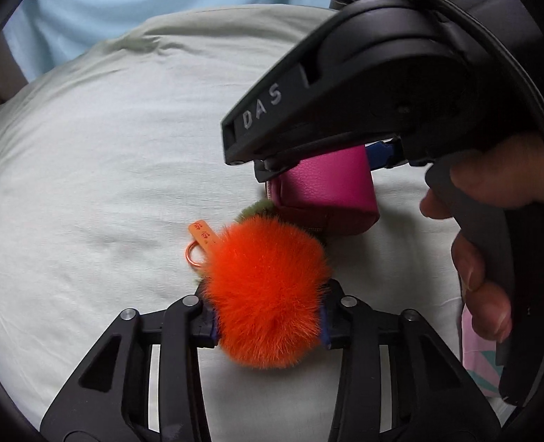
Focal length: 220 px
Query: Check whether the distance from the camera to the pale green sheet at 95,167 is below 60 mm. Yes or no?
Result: no
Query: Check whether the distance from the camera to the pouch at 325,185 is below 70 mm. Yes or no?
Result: no
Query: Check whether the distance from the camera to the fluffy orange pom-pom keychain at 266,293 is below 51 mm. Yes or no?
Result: no
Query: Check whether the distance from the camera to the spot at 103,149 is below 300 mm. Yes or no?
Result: yes
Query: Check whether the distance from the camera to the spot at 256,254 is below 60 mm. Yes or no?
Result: no
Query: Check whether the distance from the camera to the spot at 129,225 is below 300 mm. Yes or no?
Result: yes
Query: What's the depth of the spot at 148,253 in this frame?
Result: 126 mm
